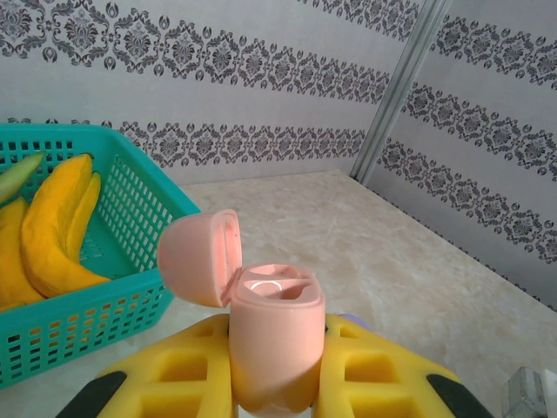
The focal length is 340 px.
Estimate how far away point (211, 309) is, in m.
0.358
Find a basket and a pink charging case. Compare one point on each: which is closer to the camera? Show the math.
Basket: pixel (47, 333), depth: about 21.8 cm
Pink charging case: pixel (283, 292), depth: about 8.3 cm
Compare the depths: 8.3 < 21.8
Closer to the camera: pink charging case
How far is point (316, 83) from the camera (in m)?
0.626
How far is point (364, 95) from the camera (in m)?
0.736
